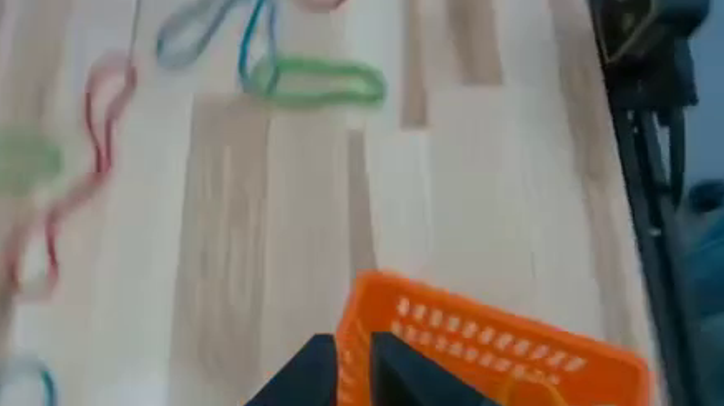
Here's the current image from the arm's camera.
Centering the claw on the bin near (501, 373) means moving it 76 mm right and 71 mm down.
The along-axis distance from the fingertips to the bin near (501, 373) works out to 110 mm.
